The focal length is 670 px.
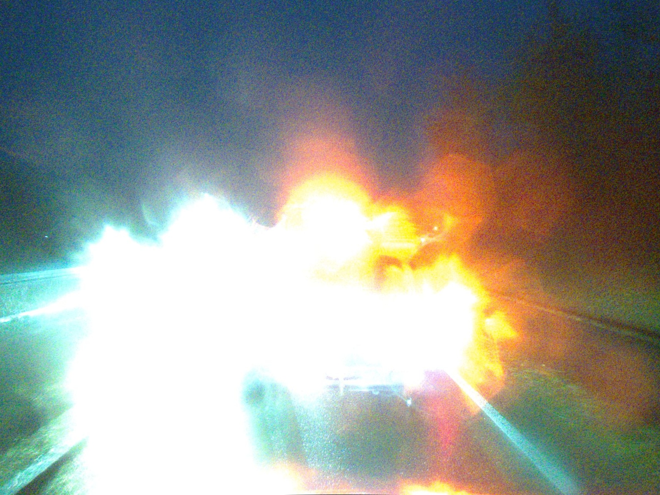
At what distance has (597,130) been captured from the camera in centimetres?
2354

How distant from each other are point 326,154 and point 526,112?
70.6 ft

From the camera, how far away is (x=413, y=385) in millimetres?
5221

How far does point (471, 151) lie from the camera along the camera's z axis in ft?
118

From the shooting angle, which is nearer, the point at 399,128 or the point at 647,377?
the point at 399,128

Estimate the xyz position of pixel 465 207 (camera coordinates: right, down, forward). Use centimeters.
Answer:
(772, -219, 3772)

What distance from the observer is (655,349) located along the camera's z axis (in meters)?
9.46

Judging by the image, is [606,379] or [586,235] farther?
[586,235]

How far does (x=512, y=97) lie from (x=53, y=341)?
2021cm

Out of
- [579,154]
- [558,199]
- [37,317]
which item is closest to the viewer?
[37,317]

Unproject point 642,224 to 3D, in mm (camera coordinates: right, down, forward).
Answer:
(8253, -591, 17493)

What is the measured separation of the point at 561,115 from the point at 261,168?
2174cm

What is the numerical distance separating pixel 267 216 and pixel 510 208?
27686 millimetres

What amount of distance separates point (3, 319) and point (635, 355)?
10468 millimetres

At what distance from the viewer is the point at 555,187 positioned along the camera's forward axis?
2393cm

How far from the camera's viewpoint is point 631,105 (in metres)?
20.4

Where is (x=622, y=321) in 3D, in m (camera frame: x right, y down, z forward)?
(6.17, 1.49, 13.97)

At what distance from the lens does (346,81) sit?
5209 mm

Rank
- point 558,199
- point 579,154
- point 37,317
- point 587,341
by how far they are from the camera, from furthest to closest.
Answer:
point 558,199 > point 579,154 > point 37,317 > point 587,341

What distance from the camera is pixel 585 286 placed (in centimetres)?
1861

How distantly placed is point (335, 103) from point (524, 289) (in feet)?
59.8

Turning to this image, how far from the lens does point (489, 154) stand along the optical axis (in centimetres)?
3466

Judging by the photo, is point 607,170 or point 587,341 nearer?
point 587,341
